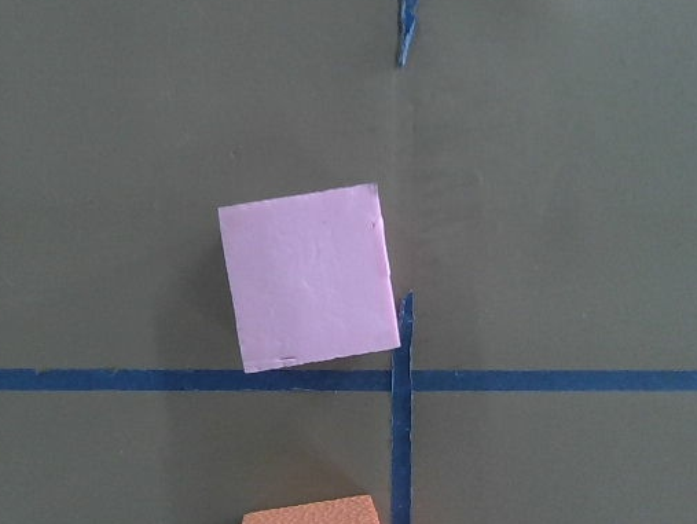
The depth of the surface at x=167, y=374 is 11 inches.
The depth of the surface at x=495, y=106 is 12 inches.
The depth of the surface at x=413, y=83 is 12 inches.
The depth of the surface at x=575, y=297 is 12 inches.
